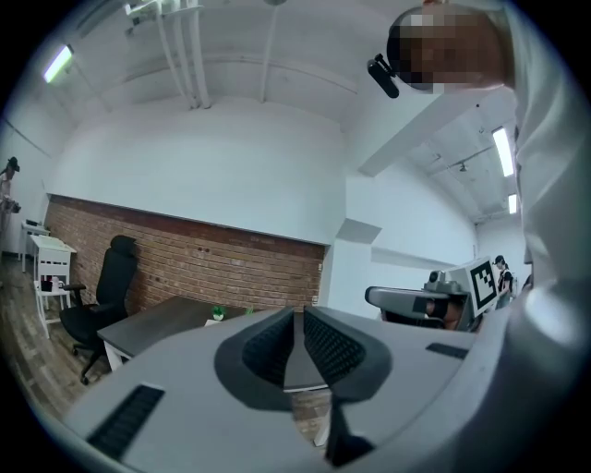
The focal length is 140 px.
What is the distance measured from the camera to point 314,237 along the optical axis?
120.9cm

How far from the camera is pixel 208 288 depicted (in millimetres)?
1052

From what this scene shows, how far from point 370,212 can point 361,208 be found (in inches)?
4.09

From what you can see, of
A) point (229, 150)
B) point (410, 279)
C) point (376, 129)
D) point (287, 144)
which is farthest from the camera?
point (410, 279)

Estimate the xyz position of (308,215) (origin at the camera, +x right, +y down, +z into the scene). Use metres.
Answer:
(0.114, -0.189, 1.229)

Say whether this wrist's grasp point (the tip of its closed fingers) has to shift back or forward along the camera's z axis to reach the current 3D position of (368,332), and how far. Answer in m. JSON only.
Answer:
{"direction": "back", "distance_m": 0.049}

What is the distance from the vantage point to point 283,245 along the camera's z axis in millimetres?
1274

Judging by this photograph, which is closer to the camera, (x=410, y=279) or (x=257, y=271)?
(x=257, y=271)

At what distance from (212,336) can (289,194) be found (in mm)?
1238

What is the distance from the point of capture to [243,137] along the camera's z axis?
3.954 ft

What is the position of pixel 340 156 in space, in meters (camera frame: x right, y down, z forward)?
(0.515, -0.937, 1.451)

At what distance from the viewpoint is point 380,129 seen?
0.89m

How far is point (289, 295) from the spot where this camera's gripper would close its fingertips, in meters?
1.20

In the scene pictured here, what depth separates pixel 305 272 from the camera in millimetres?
1281

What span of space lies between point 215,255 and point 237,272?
0.25 meters

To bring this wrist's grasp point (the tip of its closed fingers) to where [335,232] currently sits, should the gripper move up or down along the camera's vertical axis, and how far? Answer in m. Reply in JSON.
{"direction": "up", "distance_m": 0.093}

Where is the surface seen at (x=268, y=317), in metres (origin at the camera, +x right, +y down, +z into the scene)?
(-0.021, 0.060, 0.094)

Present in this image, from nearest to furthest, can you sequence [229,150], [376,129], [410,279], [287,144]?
1. [376,129]
2. [229,150]
3. [287,144]
4. [410,279]

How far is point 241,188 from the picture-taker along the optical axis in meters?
1.12

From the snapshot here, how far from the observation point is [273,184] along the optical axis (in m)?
1.20

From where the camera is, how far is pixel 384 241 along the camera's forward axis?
1372 mm

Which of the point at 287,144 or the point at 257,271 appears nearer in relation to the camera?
the point at 257,271

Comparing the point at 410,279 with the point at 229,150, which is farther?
the point at 410,279

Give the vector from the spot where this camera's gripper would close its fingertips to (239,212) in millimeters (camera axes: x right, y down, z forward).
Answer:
(-471, -250, 978)

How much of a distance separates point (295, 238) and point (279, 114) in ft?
5.06

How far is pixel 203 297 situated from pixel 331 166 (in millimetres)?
1787

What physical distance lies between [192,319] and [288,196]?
1.19m
